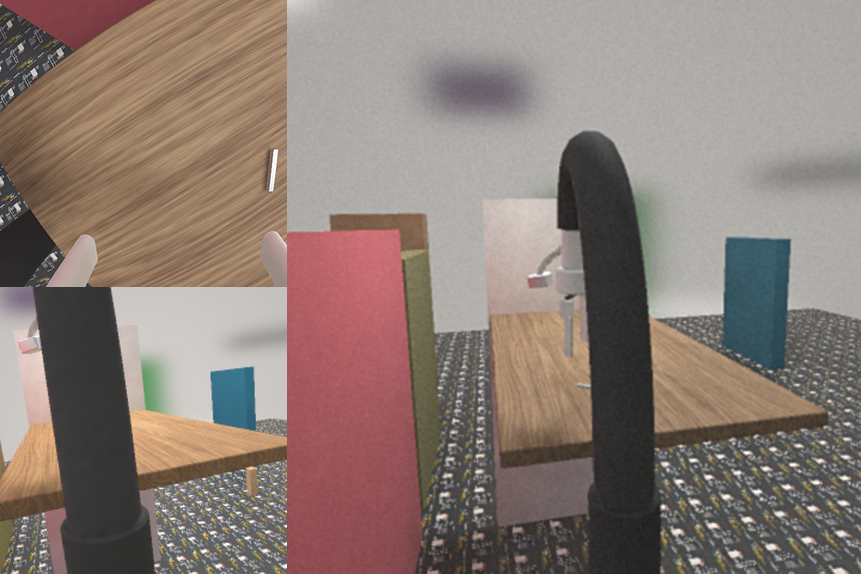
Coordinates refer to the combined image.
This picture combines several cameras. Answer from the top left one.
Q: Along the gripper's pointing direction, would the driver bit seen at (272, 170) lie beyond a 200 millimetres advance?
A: nope
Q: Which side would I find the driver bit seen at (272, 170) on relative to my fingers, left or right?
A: right
